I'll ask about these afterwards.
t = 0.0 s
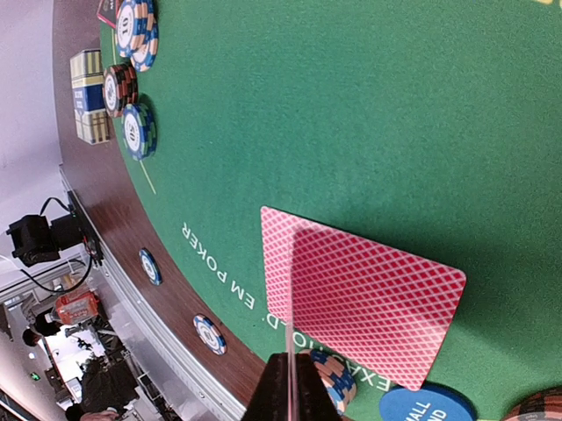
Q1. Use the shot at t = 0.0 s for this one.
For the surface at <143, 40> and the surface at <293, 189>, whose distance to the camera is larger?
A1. The surface at <143, 40>

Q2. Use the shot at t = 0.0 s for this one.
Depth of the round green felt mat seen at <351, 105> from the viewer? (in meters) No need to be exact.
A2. 0.09 metres

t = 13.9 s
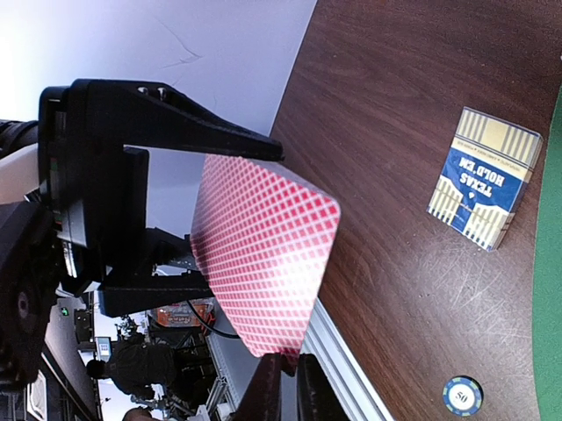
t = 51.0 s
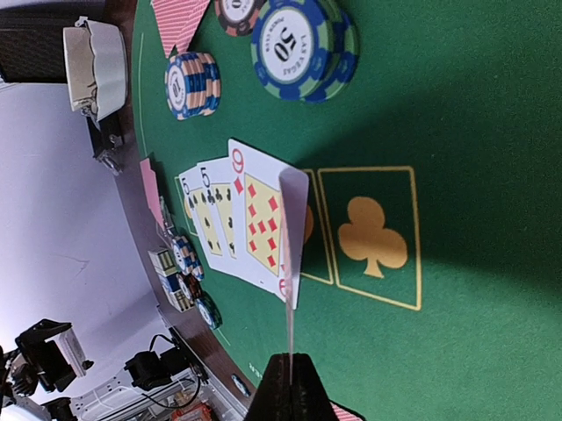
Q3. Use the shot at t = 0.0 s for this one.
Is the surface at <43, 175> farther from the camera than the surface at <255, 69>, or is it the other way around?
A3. The surface at <43, 175>

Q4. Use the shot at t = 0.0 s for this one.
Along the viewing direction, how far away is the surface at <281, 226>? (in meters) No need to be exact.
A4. 0.13 metres

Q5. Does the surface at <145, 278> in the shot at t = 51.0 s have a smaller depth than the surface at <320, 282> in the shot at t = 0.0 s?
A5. Nope

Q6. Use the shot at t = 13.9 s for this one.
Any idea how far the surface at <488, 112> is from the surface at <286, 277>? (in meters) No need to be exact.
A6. 0.22 metres

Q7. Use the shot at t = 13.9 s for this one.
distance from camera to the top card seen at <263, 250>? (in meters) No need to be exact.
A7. 0.09 metres

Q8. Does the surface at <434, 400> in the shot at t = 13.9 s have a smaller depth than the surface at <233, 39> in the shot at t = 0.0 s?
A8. Nope

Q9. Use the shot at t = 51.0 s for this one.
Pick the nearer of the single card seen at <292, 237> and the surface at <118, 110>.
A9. The single card seen at <292, 237>

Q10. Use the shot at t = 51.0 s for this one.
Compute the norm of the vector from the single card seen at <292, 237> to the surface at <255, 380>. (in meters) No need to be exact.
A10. 0.24 metres

